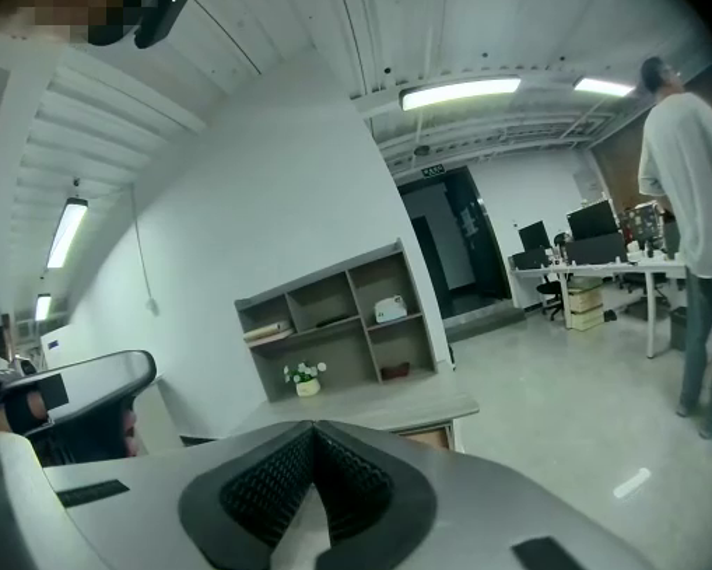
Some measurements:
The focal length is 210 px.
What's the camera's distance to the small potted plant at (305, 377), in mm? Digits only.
939
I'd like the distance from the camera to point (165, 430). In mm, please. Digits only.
914
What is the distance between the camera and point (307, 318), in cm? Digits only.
101.9
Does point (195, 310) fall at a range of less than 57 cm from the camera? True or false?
false
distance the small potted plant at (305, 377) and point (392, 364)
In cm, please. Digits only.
42.7
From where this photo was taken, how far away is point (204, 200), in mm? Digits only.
1117
